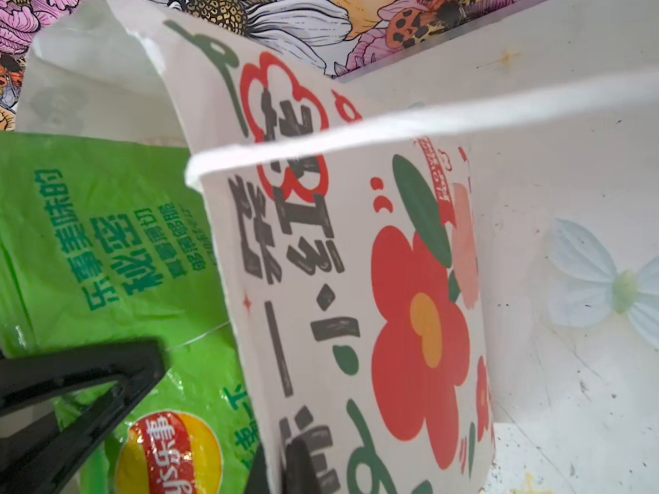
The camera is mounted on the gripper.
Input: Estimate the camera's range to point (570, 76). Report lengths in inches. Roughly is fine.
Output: 15 in.
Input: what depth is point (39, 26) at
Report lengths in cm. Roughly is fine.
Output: 43 cm.
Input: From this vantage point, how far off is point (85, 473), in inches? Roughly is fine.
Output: 5 in.
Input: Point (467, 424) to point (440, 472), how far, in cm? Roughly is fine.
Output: 4 cm.
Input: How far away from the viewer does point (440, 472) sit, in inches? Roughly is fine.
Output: 6 in.
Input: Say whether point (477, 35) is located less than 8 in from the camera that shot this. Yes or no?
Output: No.
